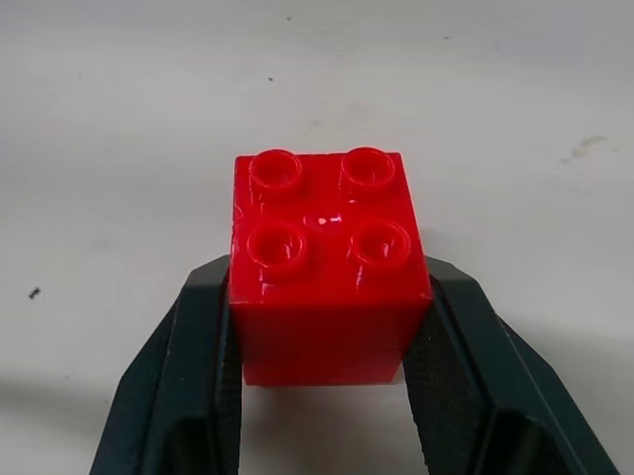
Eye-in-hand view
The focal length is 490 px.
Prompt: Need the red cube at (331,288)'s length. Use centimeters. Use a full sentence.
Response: At its longest, the red cube at (331,288) measures roughly 4.3 centimeters.

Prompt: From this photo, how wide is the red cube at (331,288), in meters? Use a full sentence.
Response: Edge to edge, the red cube at (331,288) spans 0.030 meters.

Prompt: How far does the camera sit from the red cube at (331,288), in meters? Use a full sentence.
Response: From the lens, the red cube at (331,288) is about 0.073 meters away.

